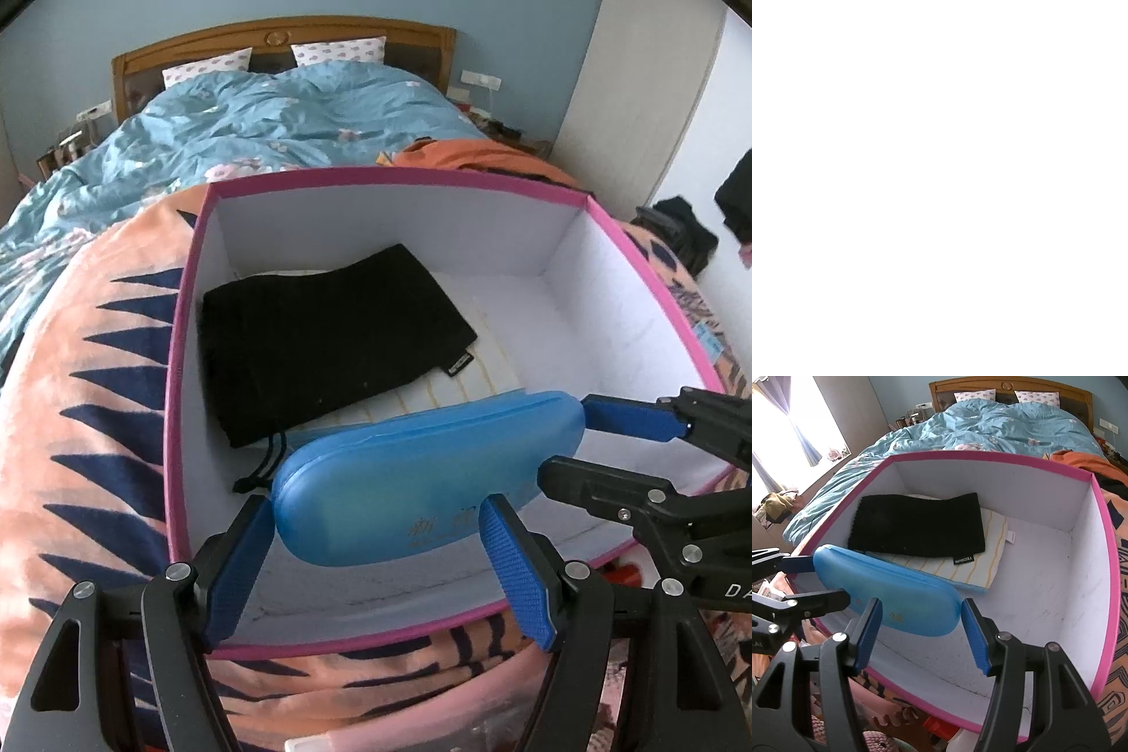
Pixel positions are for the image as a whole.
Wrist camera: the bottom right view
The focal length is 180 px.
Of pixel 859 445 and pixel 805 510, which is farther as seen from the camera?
pixel 859 445

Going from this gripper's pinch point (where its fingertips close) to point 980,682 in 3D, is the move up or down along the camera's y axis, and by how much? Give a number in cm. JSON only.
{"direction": "down", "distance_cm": 8.4}

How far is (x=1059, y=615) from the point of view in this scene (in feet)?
0.526

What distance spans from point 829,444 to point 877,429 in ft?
2.412

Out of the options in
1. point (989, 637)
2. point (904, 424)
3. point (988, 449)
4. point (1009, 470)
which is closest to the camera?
point (989, 637)

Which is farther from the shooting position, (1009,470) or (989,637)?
(1009,470)

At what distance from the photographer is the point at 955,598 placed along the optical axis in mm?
116

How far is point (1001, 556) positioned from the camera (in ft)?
0.702

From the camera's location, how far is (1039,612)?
0.169 meters

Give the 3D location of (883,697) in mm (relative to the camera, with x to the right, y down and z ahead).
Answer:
(-58, 152, 152)

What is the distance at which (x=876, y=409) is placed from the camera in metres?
1.705

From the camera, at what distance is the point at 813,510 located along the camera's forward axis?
687mm

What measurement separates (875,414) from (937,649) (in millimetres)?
2845

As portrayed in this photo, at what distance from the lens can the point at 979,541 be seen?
21.0 centimetres

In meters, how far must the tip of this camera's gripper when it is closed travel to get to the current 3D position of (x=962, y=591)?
0.081

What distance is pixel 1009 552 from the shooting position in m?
0.215

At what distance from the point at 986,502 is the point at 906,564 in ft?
0.467

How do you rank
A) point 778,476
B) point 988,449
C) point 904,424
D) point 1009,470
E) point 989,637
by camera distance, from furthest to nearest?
point 904,424 → point 778,476 → point 988,449 → point 1009,470 → point 989,637

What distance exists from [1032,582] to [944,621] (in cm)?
12.8

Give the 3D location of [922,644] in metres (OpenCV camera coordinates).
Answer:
(-0.017, 0.087, 0.177)

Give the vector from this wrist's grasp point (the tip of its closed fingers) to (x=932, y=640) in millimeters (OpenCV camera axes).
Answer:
(6, 48, 48)

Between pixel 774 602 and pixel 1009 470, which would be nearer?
pixel 774 602

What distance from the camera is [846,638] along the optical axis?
69 mm

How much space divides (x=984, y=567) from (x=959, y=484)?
0.123m

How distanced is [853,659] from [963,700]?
0.131 meters

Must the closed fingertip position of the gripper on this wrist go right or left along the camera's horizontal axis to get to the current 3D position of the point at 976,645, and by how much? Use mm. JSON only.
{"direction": "right", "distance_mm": 32}

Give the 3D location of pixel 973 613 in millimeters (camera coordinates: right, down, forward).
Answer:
(20, 29, 99)
